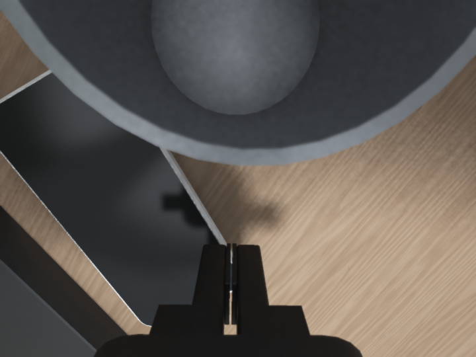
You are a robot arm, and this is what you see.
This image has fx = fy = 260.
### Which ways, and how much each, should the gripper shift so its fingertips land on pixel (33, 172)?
10.2cm to the left, then 4.6cm up, then 1.3cm forward

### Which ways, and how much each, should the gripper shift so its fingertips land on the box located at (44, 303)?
10.0cm to the left, then 2.2cm down, then 0.5cm back

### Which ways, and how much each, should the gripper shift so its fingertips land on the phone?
6.5cm to the left, then 3.3cm up, then 1.4cm forward

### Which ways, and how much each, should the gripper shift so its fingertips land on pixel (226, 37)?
0.2cm to the left, then 11.0cm up, then 2.4cm forward

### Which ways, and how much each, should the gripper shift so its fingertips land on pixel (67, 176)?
8.5cm to the left, then 4.4cm up, then 1.4cm forward

